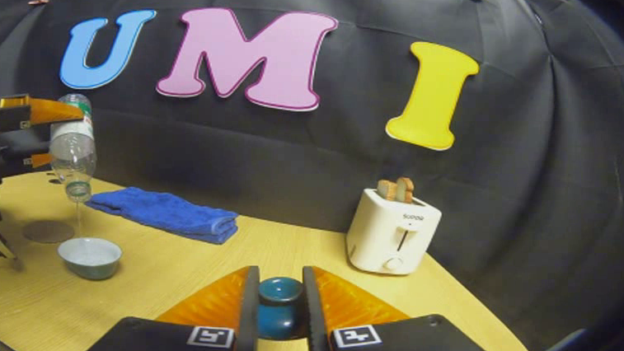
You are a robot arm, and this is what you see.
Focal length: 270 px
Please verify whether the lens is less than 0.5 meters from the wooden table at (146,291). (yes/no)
Yes.
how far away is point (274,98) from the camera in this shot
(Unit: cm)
It's 53.5 centimeters away.
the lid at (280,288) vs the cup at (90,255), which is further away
I think the cup.
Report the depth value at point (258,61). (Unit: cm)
Looks like 52.0 centimeters.
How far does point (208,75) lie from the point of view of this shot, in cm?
Roughly 52.9 centimeters.
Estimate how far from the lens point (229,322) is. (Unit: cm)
It's 7.9 centimeters away.
